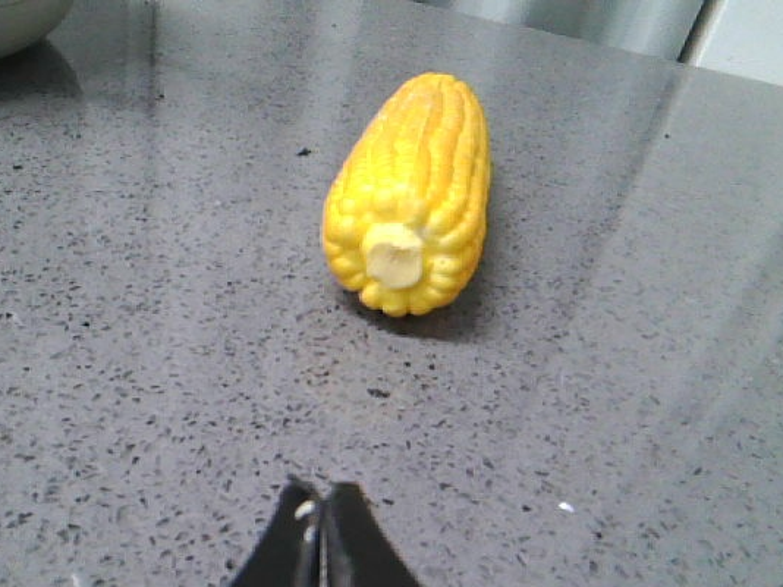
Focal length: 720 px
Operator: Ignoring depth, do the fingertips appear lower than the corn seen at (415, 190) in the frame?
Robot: yes
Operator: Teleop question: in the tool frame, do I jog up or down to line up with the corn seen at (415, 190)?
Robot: up
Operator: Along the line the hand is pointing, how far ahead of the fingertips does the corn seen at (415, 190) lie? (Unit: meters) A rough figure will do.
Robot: 0.11 meters
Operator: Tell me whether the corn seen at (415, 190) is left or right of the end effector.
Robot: right
